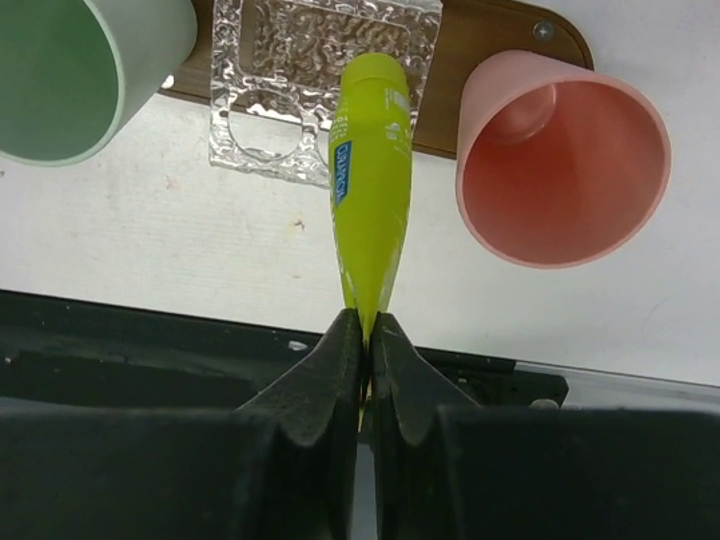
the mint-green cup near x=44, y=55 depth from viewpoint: 27 centimeters
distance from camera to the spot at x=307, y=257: 43 centimeters
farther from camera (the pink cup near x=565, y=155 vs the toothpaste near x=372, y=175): The pink cup
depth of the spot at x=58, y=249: 44 centimeters
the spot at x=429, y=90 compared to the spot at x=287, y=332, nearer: The spot at x=429, y=90
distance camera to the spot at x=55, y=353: 51 centimeters
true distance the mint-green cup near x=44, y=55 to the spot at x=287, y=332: 28 centimeters
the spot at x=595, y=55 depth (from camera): 33 centimeters
